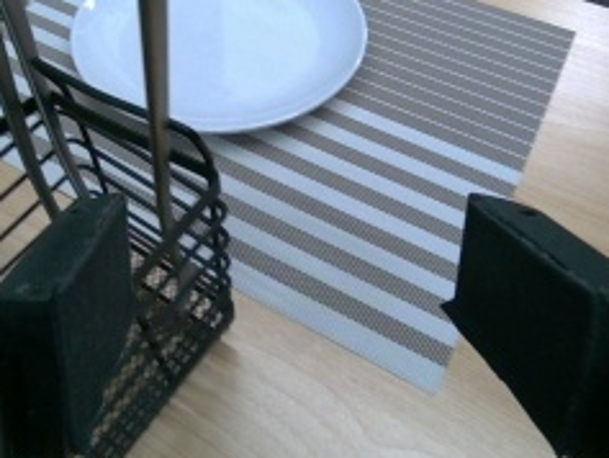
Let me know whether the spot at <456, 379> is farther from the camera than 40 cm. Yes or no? no
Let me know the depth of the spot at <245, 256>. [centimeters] 29.8 cm
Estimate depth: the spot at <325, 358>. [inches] 10.7 in
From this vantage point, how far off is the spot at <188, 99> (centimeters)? 35.0 cm
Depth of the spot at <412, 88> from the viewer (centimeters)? 37.6 cm
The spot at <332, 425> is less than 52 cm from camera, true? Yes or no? yes
